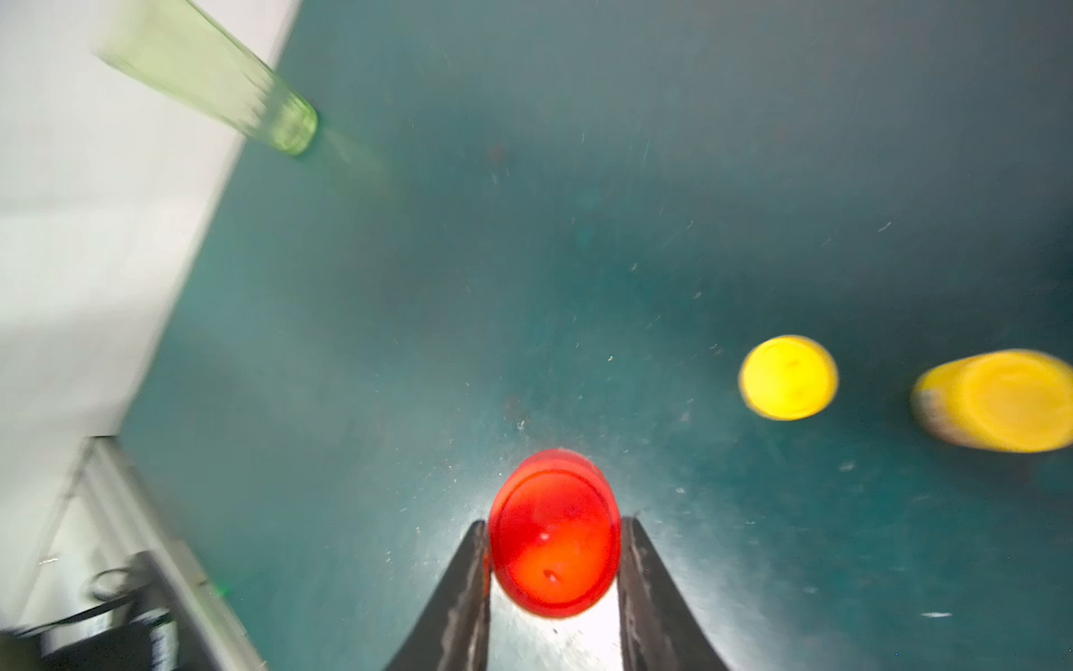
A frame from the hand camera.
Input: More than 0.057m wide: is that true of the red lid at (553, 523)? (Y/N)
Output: N.
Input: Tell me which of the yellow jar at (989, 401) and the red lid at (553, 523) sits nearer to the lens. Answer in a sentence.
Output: The red lid is in front.
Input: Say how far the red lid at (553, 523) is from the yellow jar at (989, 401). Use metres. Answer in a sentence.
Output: I get 0.164m.
